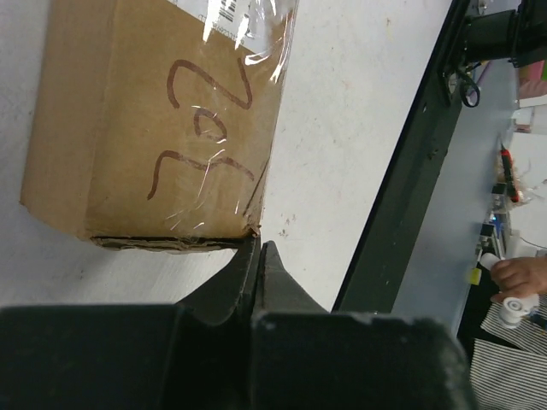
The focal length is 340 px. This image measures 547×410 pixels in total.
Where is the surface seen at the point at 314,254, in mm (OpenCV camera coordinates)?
(39, 41, 302)

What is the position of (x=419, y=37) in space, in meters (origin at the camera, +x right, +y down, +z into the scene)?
(0.176, -0.205, 0.398)

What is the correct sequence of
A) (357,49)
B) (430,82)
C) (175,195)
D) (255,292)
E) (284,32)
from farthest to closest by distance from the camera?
(430,82) → (357,49) → (284,32) → (175,195) → (255,292)

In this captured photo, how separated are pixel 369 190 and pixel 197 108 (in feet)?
0.929

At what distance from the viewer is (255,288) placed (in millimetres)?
91

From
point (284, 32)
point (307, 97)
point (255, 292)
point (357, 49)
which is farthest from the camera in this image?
point (357, 49)

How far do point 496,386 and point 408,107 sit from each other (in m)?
0.769

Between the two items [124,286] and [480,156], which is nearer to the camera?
[124,286]

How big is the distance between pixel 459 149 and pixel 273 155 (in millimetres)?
465

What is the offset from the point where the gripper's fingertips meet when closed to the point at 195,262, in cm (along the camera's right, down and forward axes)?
(-4.2, 1.6, 5.9)

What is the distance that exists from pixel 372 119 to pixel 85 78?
293mm

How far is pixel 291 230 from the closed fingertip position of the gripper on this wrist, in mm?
126

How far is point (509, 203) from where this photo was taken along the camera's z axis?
0.841 meters

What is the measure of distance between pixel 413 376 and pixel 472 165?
0.734m

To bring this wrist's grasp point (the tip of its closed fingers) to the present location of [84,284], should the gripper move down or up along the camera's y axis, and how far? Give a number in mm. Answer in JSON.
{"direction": "down", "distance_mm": 20}

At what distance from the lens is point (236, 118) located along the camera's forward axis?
0.391 feet

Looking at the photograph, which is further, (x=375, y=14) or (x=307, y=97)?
(x=375, y=14)

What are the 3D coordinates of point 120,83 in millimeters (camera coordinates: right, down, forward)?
(-43, -35, 94)

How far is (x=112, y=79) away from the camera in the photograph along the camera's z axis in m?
0.093

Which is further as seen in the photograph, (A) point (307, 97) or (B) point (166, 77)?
(A) point (307, 97)

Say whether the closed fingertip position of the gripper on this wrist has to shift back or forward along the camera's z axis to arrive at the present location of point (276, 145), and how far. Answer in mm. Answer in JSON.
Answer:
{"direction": "forward", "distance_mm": 97}

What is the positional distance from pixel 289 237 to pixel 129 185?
0.605ft

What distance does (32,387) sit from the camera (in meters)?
0.029

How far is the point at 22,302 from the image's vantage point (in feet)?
0.473

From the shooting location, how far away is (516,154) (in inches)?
34.86

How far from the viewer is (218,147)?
0.380 feet

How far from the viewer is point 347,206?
0.332 meters
